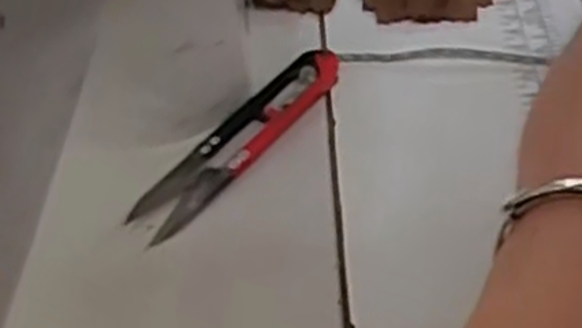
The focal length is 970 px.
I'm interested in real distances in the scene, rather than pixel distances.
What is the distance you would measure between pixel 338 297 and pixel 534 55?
5.32 inches

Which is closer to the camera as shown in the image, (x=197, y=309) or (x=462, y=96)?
(x=197, y=309)

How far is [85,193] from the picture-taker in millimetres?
353

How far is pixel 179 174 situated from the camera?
0.353 meters

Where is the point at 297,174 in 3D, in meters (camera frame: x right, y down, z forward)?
(0.002, 0.004, 0.349)

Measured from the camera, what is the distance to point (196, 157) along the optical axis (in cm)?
35.6

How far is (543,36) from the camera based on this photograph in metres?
0.389

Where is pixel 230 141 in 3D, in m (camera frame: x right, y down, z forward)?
(-0.022, -0.008, 0.359)

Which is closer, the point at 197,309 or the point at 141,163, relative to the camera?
the point at 197,309

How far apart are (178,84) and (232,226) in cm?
5.6

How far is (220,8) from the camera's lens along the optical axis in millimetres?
344

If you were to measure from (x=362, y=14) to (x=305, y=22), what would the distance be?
0.97 inches

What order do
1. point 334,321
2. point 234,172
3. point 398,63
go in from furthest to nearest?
point 398,63 → point 234,172 → point 334,321

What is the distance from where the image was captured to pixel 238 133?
363 millimetres

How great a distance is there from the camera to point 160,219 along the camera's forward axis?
0.342 meters

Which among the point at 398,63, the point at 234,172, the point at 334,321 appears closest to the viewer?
the point at 334,321

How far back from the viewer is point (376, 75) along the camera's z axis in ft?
1.266

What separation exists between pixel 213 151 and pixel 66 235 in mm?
61

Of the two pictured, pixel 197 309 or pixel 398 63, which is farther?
pixel 398 63

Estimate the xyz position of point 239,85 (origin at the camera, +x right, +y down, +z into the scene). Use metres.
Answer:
(-0.019, -0.030, 0.369)

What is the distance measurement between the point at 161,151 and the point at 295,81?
60mm

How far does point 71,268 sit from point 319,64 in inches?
4.80

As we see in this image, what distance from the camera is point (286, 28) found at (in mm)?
411
